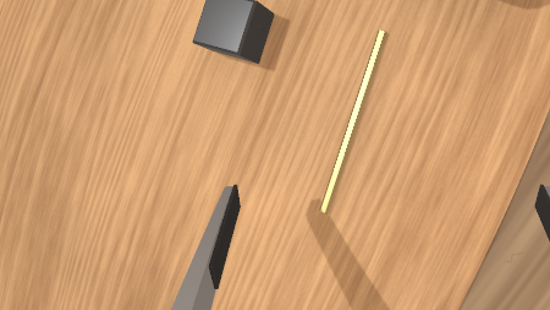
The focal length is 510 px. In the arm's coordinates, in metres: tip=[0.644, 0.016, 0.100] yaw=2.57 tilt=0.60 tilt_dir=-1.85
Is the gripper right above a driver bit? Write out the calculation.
Driver bit: at (353, 121)
Spot straight below the gripper: (401, 189)
Error right in the picture ≈ -0.015 m
Error up in the picture ≈ 0.020 m
Picture right, in the arm's axes = (cos(yaw), sin(yaw)) = (cos(2.57), sin(2.57)) = (-0.841, 0.541)
Picture up, in the arm's axes = (-sin(yaw), cos(yaw)) = (-0.541, -0.841)
Move = error right · picture right + error up · picture up = -0.015 · (-0.841, 0.541) + 0.020 · (-0.541, -0.841) = (0.002, -0.025) m
New position = tip + move = (0.644, 0.016) + (0.002, -0.025) = (0.646, -0.009) m
Length of the move = √(0.002² + (-0.025)²) = 0.025 m
Lined up (within 0.02 m)? 0.025 ≥ 0.02, so no
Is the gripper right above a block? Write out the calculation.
Block: at (234, 26)
Spot straight below the gripper: (401, 189)
Error right in the picture ≈ -0.049 m
Error up in the picture ≈ 0.049 m
Picture right, in the arm's axes = (cos(yaw), sin(yaw)) = (cos(2.57), sin(2.57)) = (-0.841, 0.541)
Picture up, in the arm's axes = (-sin(yaw), cos(yaw)) = (-0.541, -0.841)
Move = error right · picture right + error up · picture up = -0.049 · (-0.841, 0.541) + 0.049 · (-0.541, -0.841) = (0.015, -0.068) m
New position = tip + move = (0.644, 0.016) + (0.015, -0.068) = (0.659, -0.052) m
Length of the move = √(0.015² + (-0.068)²) = 0.070 m
Lined up (within 0.02 m)? 0.070 ≥ 0.02, so no
